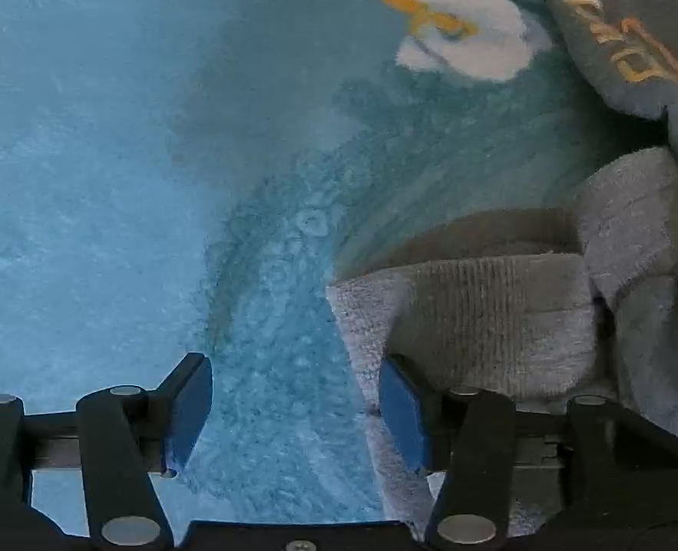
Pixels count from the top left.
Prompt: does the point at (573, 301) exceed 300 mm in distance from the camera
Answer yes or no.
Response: No.

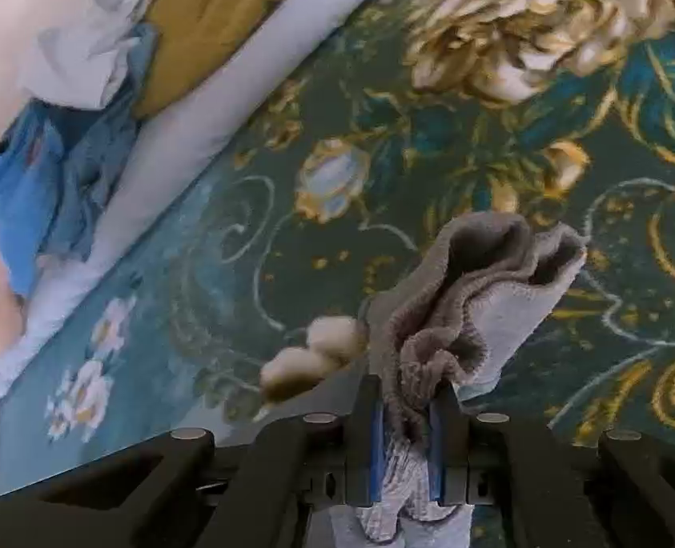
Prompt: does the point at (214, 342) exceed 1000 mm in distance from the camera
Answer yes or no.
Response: No.

